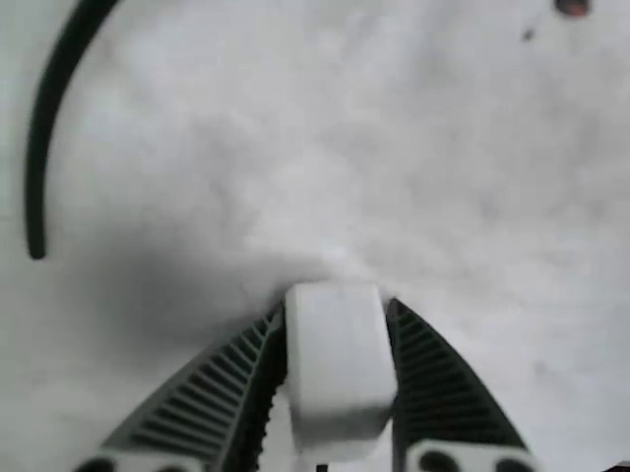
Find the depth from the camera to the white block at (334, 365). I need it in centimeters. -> It's roughly 10 centimeters from the lens.
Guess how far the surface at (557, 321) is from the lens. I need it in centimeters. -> Close to 14 centimeters.
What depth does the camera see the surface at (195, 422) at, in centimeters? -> Somewhere near 9 centimeters.
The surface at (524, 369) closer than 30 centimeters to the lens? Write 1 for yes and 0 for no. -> 1
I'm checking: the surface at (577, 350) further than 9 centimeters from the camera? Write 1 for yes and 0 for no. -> 1
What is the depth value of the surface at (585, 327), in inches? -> 6 inches, roughly.
